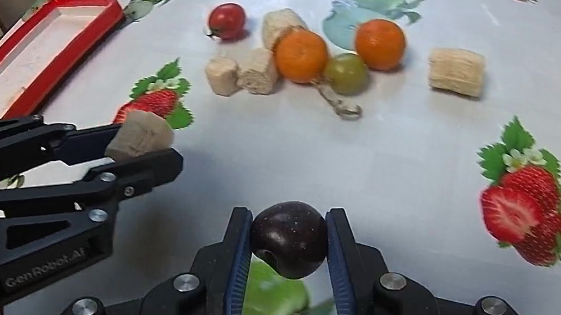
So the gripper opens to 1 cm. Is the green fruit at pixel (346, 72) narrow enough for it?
No.
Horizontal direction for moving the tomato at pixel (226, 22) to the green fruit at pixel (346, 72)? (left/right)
right
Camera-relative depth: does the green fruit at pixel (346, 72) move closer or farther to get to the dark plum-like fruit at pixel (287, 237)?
closer
